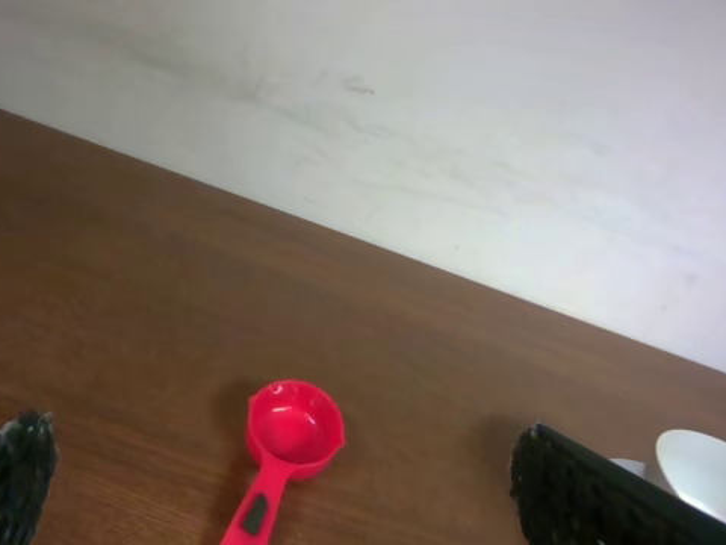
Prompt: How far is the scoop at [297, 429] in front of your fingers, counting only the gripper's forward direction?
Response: 16.6 cm

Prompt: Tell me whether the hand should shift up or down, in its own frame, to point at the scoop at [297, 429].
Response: down

